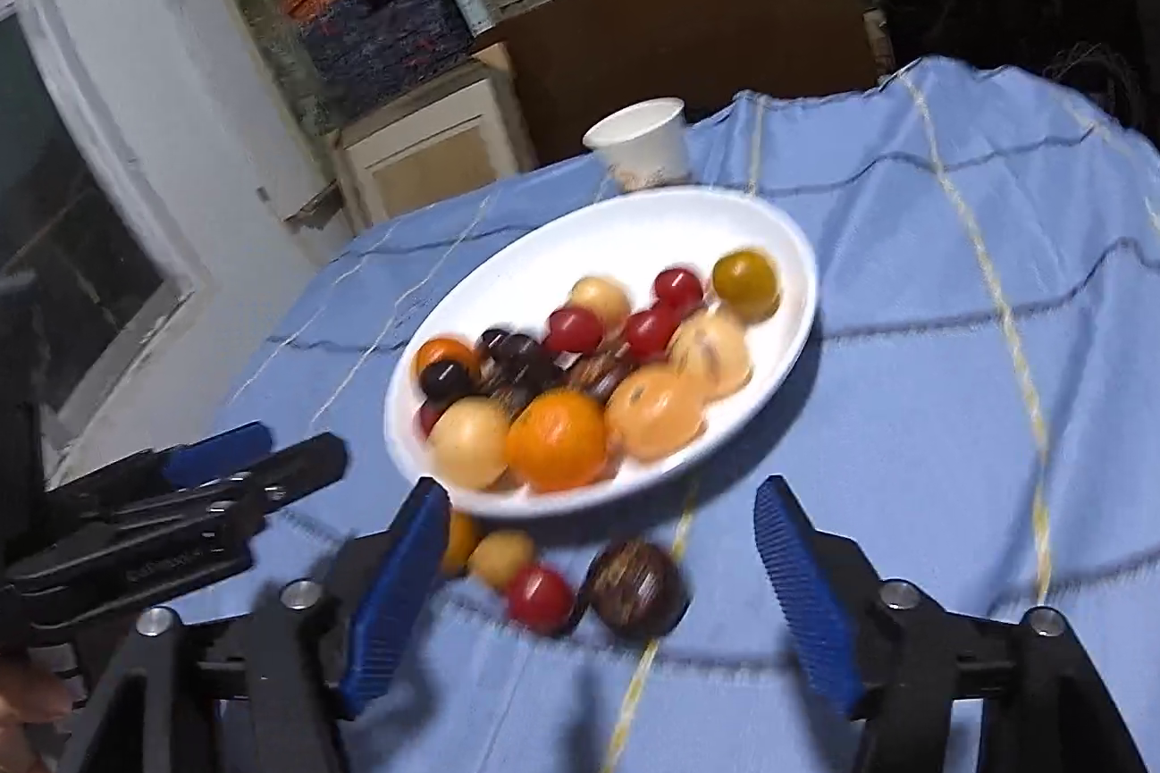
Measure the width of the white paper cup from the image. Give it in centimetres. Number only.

6.2

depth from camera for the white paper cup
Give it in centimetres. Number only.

35.6

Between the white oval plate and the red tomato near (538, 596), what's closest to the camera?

red tomato

